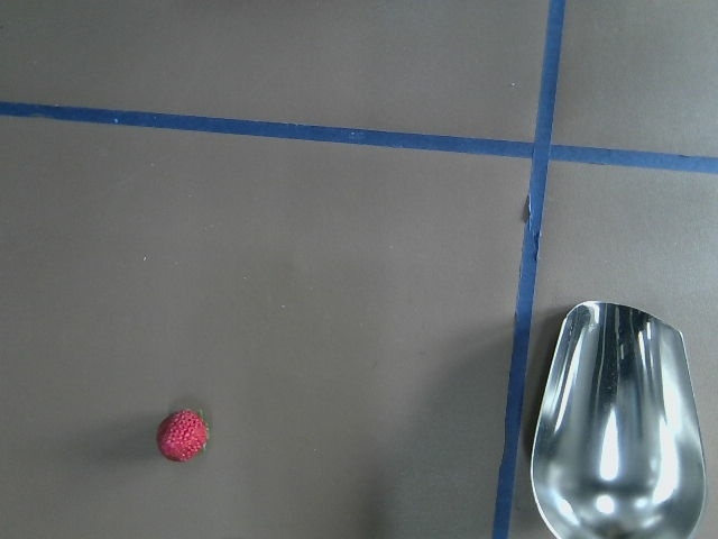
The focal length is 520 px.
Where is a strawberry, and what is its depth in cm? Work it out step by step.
Position in the image: (183, 432)
Endpoints: (157, 435), (208, 435)
Apparent size = 208 - 157 = 51 px
Real size ~ 3.1 cm
Depth = focal length * real size / apparent size = 520 * 3.1 / 51 = 31.6 cm
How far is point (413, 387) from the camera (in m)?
0.34
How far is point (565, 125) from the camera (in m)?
0.33
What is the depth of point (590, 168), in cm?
33.0
